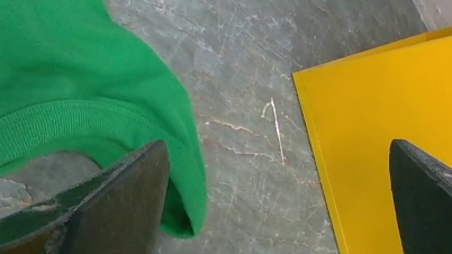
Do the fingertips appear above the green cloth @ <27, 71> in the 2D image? No.
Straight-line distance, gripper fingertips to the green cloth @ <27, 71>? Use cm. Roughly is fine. 18 cm, roughly.
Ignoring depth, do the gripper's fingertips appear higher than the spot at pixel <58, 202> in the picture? Yes.
